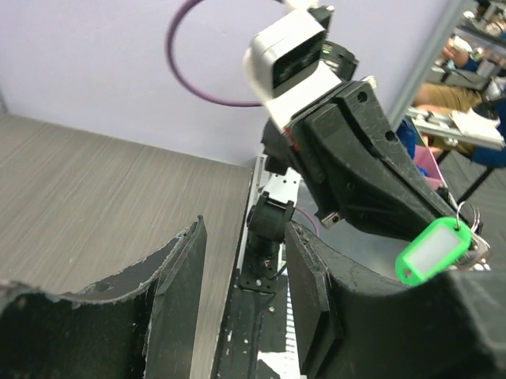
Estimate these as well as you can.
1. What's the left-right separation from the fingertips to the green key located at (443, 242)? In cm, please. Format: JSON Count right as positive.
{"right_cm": 10.9}
